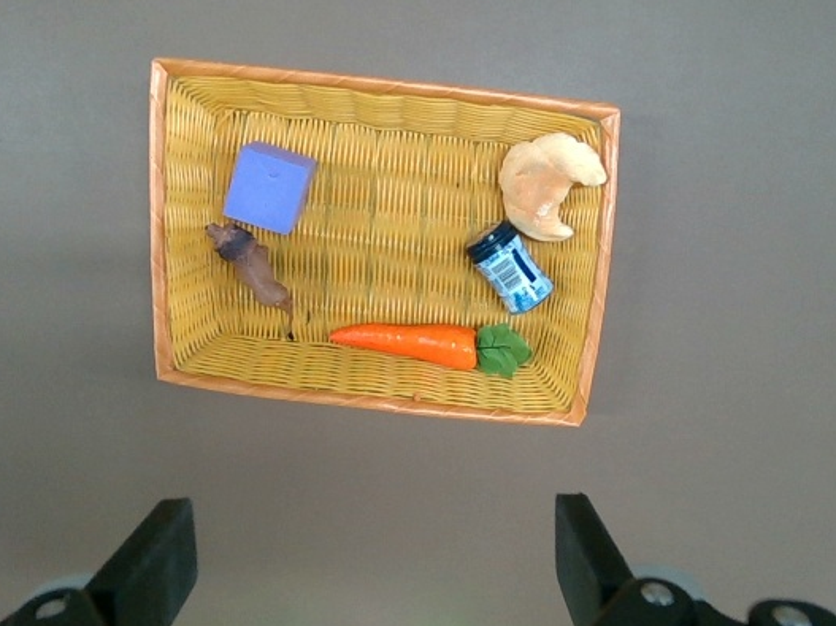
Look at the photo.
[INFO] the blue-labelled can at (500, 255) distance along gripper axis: 15 in
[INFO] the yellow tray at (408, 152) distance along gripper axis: 16 in
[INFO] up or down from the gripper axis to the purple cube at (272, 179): up
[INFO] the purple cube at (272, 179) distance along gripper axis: 14 in
